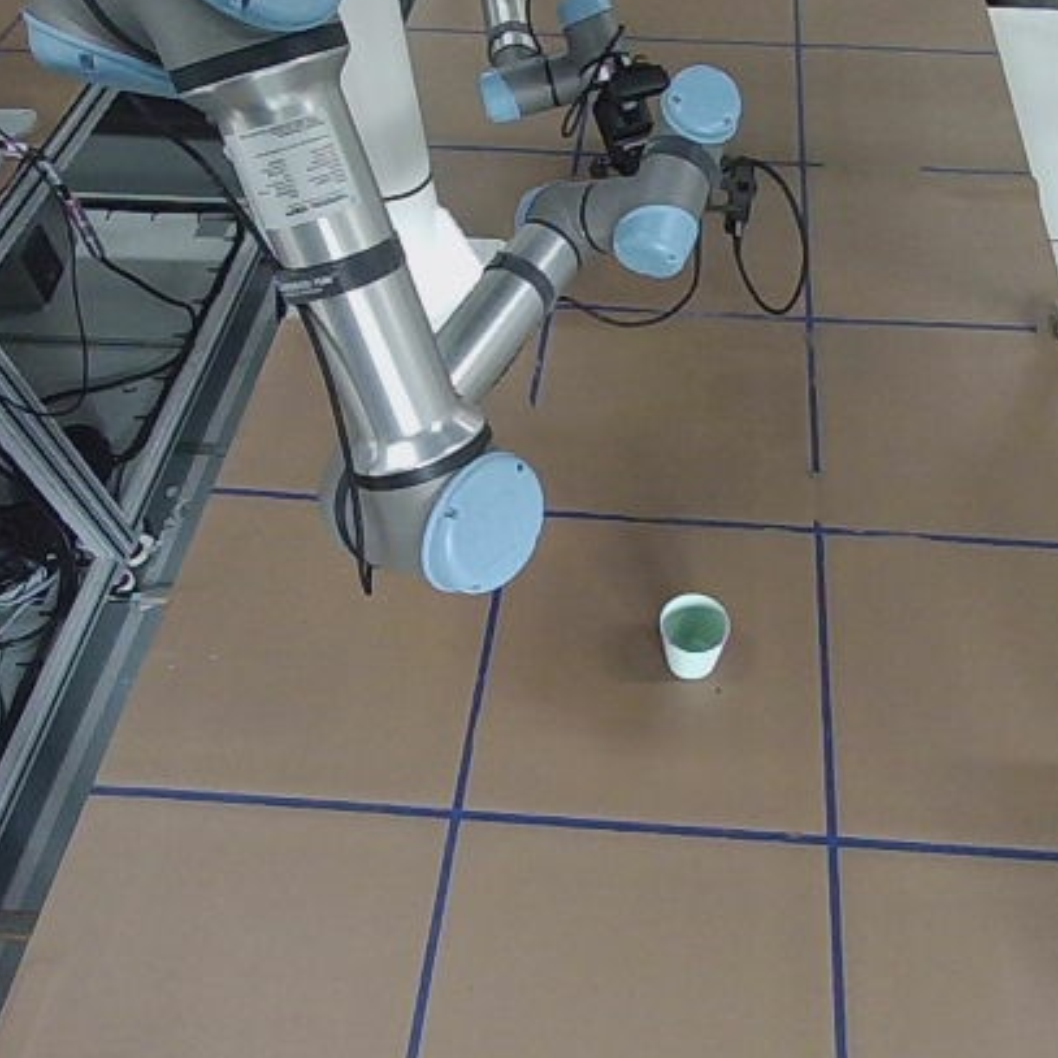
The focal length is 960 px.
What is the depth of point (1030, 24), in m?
2.19
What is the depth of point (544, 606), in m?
1.17
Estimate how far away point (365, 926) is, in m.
0.96
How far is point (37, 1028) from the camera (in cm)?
90.7
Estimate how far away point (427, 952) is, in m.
0.94
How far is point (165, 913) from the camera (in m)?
0.96
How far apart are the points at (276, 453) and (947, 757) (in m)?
0.94
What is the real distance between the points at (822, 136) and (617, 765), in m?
1.27
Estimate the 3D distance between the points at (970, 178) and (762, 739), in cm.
114.0
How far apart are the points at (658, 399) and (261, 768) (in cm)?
71.0
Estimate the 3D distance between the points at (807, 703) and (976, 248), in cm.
89.0
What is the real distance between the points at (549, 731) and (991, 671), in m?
0.52
